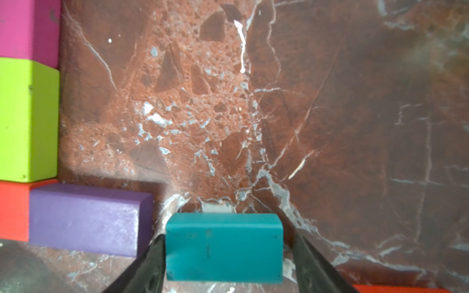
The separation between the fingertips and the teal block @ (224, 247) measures 12 mm.
